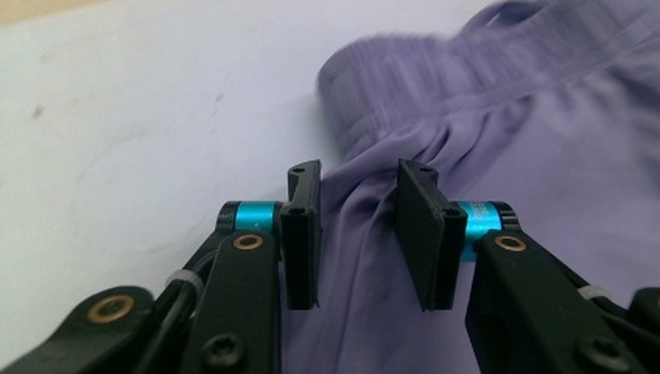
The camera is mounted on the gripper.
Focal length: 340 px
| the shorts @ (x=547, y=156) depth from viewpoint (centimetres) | 11.9 |
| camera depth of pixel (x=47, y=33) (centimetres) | 16.1 |
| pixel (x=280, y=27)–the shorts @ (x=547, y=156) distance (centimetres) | 13.4 |
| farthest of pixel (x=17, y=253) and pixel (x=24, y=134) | pixel (x=24, y=134) |
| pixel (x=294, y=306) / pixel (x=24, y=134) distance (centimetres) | 13.1 |
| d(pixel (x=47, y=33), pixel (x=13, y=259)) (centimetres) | 11.6 |
